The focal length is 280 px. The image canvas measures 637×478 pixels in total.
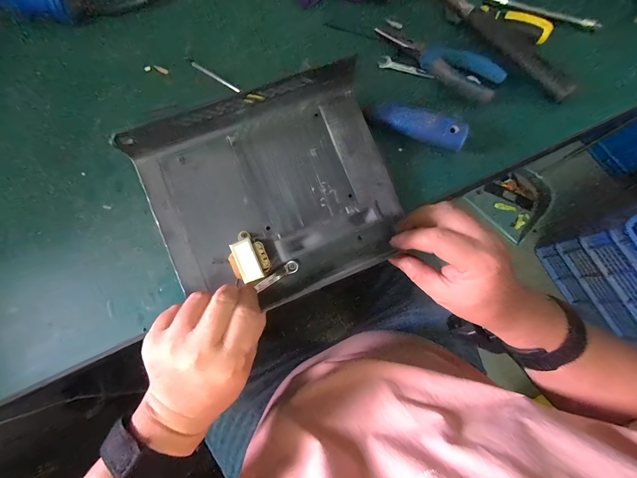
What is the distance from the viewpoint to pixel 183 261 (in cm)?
25.7

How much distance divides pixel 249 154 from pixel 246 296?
0.14 metres

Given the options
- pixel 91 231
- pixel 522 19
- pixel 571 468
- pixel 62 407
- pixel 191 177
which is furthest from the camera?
pixel 62 407

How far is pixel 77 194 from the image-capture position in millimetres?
304

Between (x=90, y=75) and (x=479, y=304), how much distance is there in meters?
0.48

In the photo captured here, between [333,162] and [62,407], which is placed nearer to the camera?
[333,162]

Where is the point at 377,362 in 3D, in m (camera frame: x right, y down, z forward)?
(0.066, 0.138, 0.312)

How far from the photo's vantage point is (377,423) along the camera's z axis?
0.26m

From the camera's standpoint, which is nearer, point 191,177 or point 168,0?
point 191,177

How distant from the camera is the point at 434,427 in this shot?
0.23m

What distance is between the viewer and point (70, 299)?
0.28 meters

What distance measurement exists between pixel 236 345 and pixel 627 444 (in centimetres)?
28.3

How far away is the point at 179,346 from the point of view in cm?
19.4

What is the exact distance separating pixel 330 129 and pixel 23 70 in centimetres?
37.7

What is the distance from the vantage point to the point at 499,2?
35.5 cm

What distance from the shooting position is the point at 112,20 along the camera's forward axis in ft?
1.12

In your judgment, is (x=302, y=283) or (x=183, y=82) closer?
(x=302, y=283)

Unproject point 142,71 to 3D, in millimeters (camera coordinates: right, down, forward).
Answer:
(-214, -203, 339)

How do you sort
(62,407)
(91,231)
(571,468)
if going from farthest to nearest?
(62,407) → (91,231) → (571,468)

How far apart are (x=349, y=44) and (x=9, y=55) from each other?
410 millimetres

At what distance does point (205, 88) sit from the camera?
328 millimetres

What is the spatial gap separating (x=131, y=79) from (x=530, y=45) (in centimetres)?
46.8

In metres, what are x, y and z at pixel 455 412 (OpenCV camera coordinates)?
(0.123, 0.156, 0.251)
